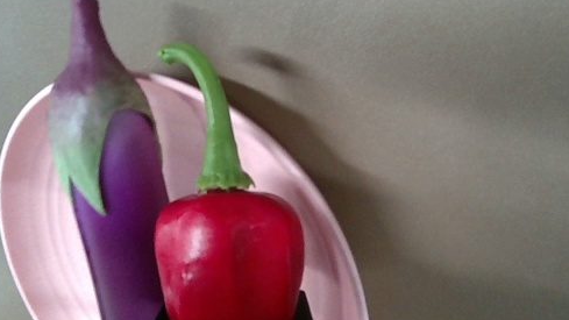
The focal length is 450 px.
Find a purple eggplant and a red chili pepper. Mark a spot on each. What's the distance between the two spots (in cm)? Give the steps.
Purple eggplant: at (101, 126), depth ≈ 11.8 cm
Red chili pepper: at (228, 240), depth ≈ 11.2 cm
Gap in the image plane ≈ 4.4 cm
Depth gap = 11.8 - 11.2 = 0.6 cm
Straight-line distance = √(gap in the image plane² + depth gap²) = √(4.4² + 0.6²) = 4.4 cm
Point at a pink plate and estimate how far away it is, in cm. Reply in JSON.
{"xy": [38, 230], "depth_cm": 22.6}
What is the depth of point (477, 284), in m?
0.16
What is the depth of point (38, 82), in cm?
22.7
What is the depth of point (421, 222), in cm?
16.2
